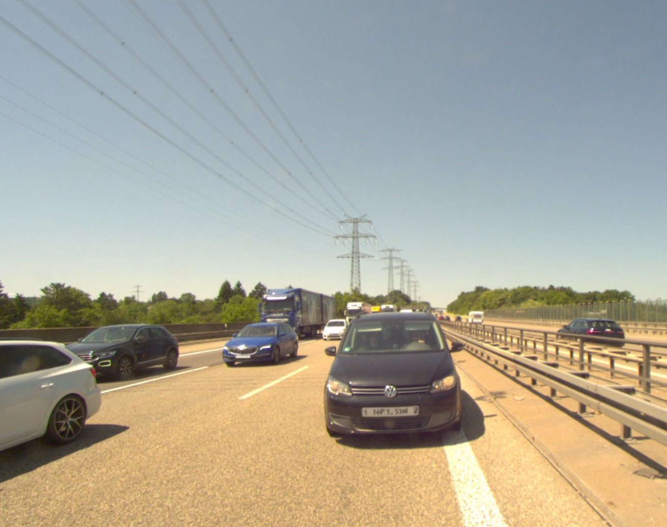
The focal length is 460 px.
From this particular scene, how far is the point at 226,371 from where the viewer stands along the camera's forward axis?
15733 mm

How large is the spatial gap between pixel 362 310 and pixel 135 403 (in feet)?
203

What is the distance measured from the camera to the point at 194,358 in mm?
21685

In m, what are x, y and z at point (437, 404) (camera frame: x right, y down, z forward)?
(1.29, 1.71, 5.34)

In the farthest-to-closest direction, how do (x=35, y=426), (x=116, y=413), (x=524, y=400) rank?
(x=116, y=413)
(x=524, y=400)
(x=35, y=426)

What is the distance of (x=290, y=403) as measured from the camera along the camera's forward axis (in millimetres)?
9222

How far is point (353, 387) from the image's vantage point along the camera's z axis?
5392mm

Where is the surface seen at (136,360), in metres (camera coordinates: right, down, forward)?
(-5.40, 2.80, 13.93)

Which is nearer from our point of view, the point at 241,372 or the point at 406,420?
the point at 406,420

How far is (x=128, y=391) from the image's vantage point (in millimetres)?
12073

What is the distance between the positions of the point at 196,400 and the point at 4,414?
4.79m

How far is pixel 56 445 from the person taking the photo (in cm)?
645

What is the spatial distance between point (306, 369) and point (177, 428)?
798cm

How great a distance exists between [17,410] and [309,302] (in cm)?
3233

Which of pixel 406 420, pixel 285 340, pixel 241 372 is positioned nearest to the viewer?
pixel 406 420

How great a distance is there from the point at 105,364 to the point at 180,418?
5.68 meters

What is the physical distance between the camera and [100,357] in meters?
13.2

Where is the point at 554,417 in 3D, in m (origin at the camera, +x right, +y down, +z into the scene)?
(3.34, 2.29, 6.26)

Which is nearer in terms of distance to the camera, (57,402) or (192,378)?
(57,402)

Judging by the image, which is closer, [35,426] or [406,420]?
[406,420]

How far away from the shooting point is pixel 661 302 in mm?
39849

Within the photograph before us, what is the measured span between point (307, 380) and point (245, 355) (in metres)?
3.92

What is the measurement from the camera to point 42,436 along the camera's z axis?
6086 millimetres
